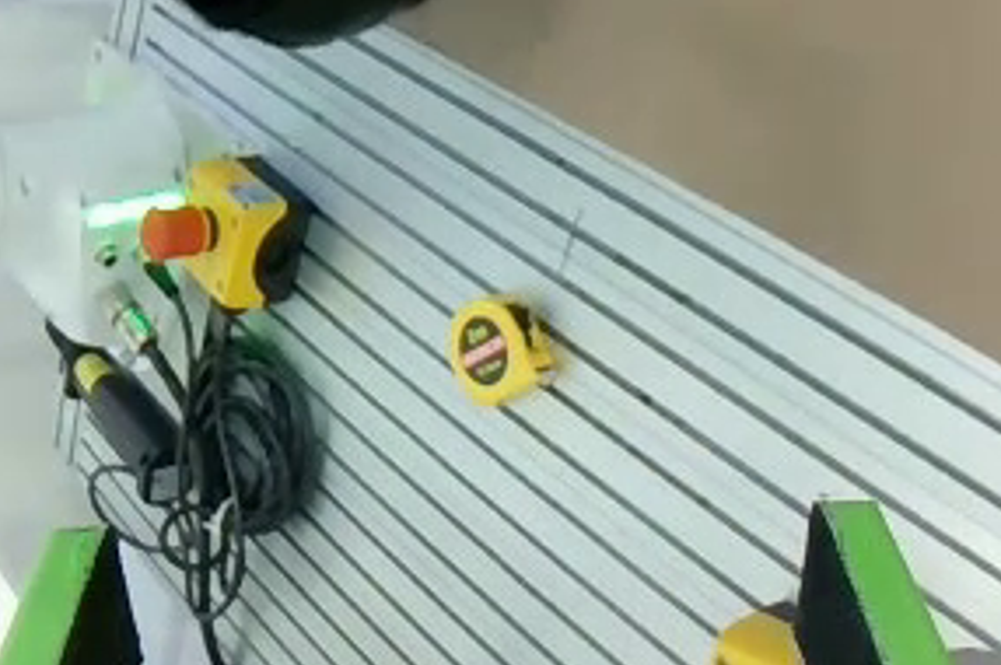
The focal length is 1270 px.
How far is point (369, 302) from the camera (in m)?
0.815
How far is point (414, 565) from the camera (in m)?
0.803
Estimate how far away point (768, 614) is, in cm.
56.5
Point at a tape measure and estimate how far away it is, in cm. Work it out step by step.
Location: (502, 355)
Endpoints: (474, 302), (520, 393)
Apparent span = √((520 − 474)² + (393 − 302)²) = 102 px
Actual span ≈ 5.7 cm
Depth = focal length × actual span / apparent span = 1270 × 5.7 / 102 = 71.0 cm
